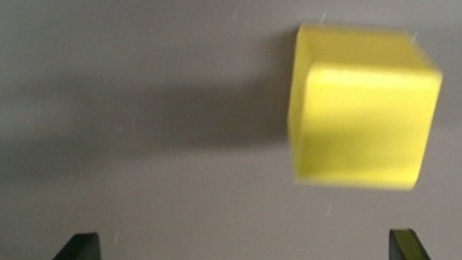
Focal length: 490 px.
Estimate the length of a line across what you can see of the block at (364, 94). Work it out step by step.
Real size: about 7.1 cm
Edges: (358, 185), (370, 29)
Apparent size = sqrt((370 - 358)^2 + (185 - 29)^2) = 156 px
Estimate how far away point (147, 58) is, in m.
0.232
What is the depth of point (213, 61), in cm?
23.3
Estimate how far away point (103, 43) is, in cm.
22.8
